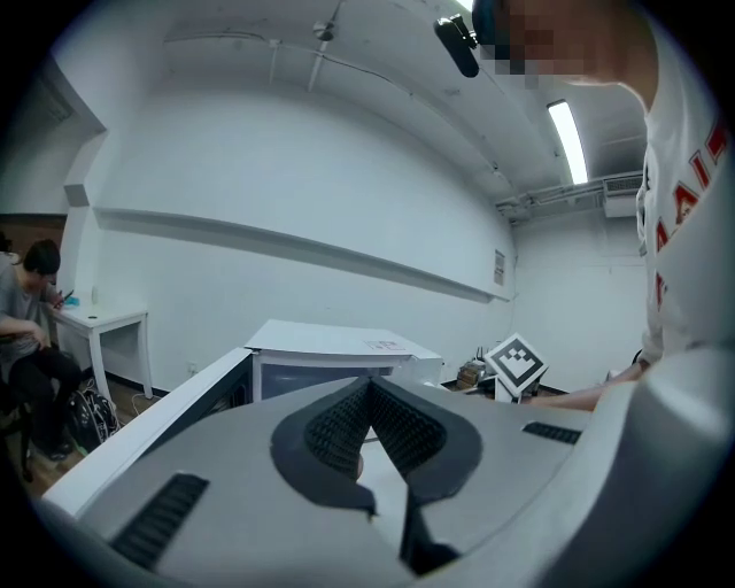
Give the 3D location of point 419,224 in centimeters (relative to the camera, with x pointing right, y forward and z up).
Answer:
(53.2, 165.4, 70.1)

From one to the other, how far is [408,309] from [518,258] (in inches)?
111.52

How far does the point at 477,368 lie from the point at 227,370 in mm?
2690

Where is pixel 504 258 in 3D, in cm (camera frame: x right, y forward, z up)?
(244.2, 258.4, 61.1)

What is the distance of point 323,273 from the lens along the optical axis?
140.4 cm

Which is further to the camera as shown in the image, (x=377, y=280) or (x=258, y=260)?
(x=377, y=280)

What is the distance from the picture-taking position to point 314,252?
1.361 m

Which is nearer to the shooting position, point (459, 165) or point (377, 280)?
point (377, 280)

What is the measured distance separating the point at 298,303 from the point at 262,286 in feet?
1.002

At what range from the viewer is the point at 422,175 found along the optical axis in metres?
1.662

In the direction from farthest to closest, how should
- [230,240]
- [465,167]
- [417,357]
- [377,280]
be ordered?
1. [465,167]
2. [377,280]
3. [230,240]
4. [417,357]

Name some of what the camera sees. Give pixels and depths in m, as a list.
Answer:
- microwave (334,341): 0.413 m

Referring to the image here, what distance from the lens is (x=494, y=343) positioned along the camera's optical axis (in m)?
2.782

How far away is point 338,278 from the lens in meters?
1.462

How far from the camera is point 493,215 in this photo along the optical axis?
2.397 meters

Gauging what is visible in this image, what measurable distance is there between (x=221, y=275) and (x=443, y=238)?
2.147 meters

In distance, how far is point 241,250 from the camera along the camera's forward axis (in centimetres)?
111.3

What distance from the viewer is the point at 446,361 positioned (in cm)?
214.0
